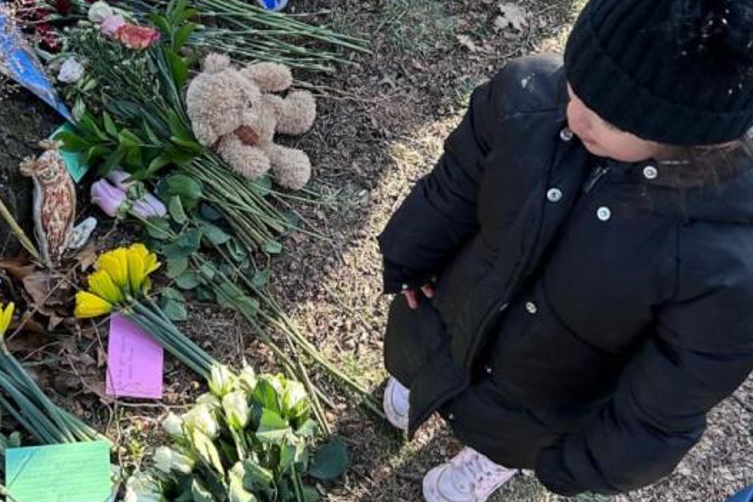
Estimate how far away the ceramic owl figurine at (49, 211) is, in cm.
241.4
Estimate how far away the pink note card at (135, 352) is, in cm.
237.7
